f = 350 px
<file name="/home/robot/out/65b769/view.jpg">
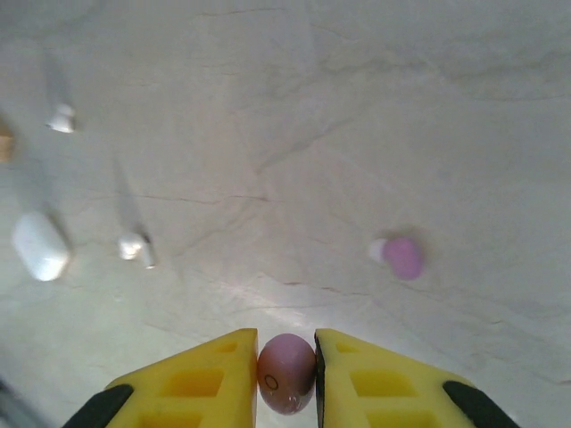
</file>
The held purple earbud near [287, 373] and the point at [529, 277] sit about 134 mm from each other.
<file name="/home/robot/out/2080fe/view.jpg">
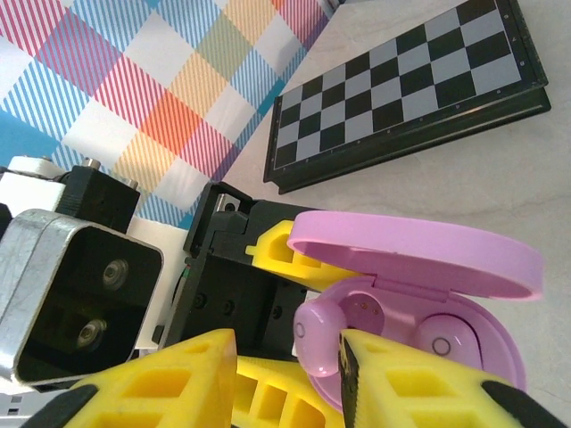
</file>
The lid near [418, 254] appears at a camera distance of 67 mm.
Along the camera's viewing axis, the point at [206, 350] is 77 mm out.
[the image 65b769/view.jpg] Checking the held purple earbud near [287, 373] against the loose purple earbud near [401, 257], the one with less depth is the held purple earbud.
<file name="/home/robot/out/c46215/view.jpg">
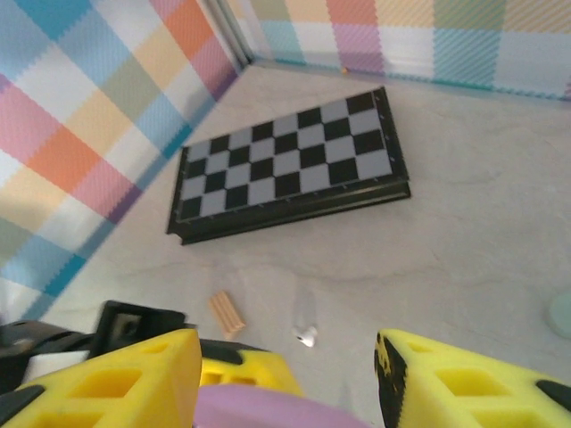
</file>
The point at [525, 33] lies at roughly 435 mm from the camera.
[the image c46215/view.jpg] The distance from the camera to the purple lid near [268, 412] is 102 mm.
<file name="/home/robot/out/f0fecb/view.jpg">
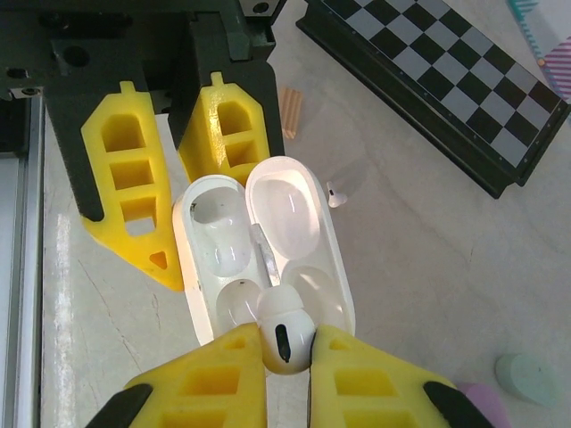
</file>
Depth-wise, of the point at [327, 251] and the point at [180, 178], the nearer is the point at [327, 251].
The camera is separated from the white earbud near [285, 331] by 83 mm.
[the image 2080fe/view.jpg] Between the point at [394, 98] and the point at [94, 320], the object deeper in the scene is the point at [394, 98].
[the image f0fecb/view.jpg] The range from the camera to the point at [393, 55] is 440 mm.
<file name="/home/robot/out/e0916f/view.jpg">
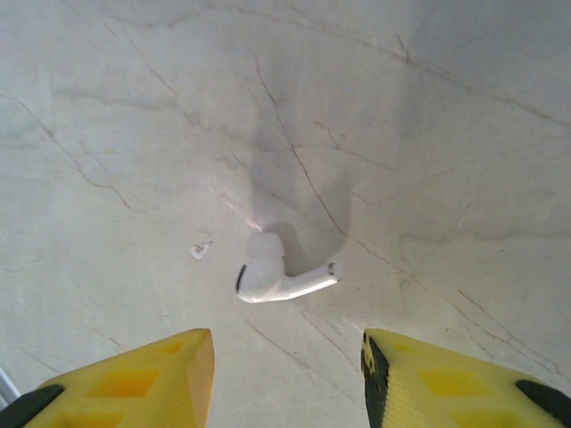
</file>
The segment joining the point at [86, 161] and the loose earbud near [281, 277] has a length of 100 mm.
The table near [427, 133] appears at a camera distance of 93 mm.
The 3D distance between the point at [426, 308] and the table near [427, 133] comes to 50 mm.
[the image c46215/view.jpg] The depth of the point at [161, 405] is 66 mm.
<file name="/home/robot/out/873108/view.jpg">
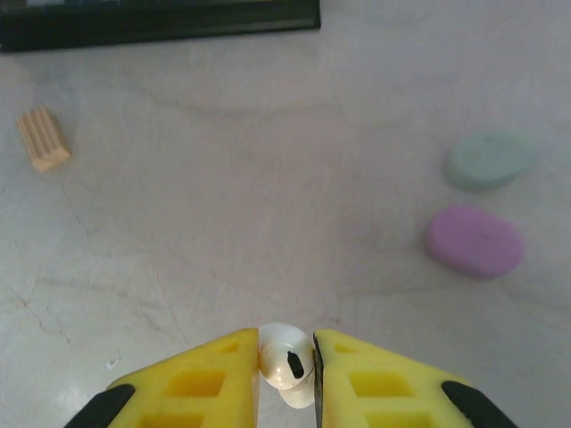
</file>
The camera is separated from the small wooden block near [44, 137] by 315 mm.
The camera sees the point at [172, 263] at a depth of 270 mm.
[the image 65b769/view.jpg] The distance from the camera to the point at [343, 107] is 189 mm.
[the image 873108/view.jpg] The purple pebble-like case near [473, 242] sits 231 mm from the camera.
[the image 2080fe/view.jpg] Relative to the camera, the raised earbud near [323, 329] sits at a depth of 100 mm.
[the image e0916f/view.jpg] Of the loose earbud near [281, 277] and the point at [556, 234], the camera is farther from the loose earbud near [281, 277].
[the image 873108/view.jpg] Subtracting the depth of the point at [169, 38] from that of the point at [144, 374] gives -302 mm.
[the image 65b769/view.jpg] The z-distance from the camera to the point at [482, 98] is 160 mm.
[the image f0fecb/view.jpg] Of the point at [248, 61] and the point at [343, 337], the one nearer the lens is the point at [343, 337].
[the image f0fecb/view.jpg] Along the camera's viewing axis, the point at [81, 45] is 91 mm out.
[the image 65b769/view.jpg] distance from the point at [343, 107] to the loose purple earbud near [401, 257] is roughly 85 mm
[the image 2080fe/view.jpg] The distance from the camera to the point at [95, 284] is 95 mm.
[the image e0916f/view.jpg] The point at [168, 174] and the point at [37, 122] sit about 76 mm from each other.
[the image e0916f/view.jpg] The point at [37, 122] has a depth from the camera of 155 mm.
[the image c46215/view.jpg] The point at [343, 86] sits 620 mm from the camera.
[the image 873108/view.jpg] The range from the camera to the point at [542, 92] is 305 mm.
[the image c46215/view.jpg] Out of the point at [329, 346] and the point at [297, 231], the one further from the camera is the point at [297, 231].
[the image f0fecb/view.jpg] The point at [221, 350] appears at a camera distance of 76 mm.
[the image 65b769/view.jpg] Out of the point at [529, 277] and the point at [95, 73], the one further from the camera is the point at [95, 73].
